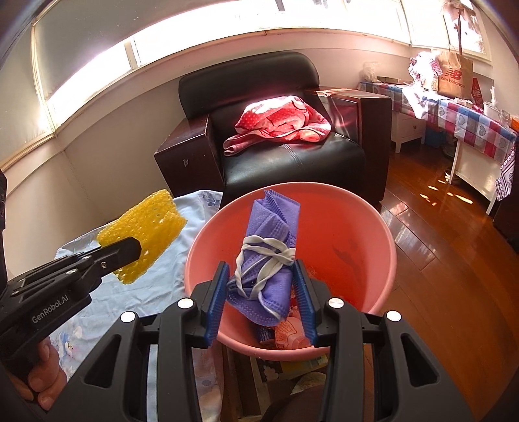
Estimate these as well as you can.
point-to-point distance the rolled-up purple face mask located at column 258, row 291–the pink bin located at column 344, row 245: 21.4 centimetres.
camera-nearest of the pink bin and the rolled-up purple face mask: The rolled-up purple face mask.
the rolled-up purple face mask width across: 3.5 centimetres.
